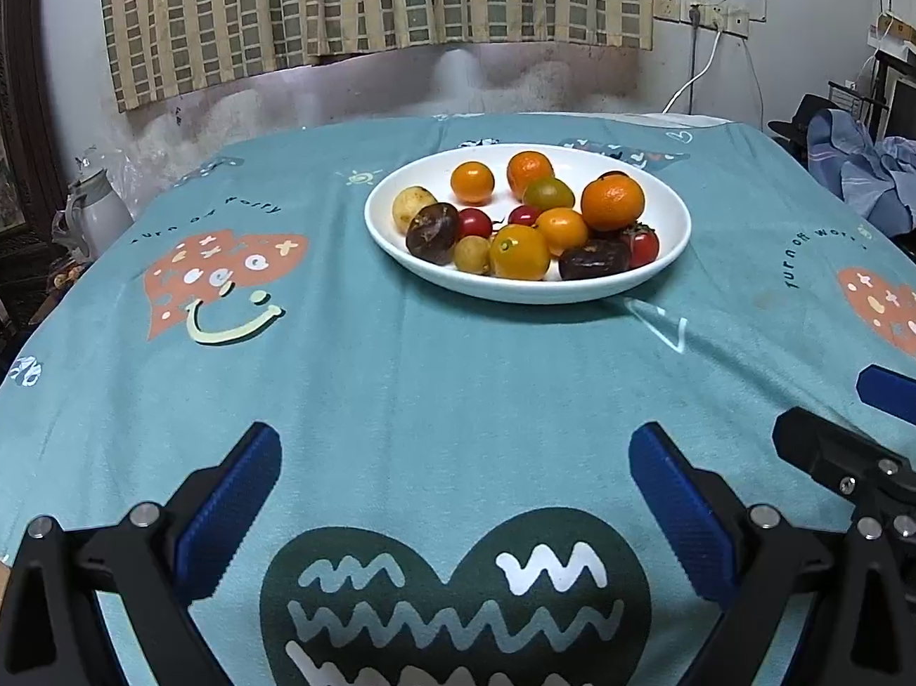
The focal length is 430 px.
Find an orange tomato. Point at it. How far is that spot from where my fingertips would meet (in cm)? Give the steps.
Where the fingertips would meet: at (450, 414), depth ≈ 13.1 cm
Orange tomato: at (471, 180), depth ≈ 35.8 cm
Forward = object depth − fingertip depth = 35.8 − 13.1 = 22.7 cm
Right of the fingertips ≈ 1.7 cm
Down from the fingertips ≈ -13.9 cm
Distance = √(forward² + right² + down²) = √(22.7² + 1.7² + (-13.9)²) = 26.7 cm
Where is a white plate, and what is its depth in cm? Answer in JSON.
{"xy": [576, 168], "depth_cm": 40.0}
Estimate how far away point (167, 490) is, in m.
0.16
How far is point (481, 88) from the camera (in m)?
1.04
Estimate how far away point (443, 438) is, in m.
0.19
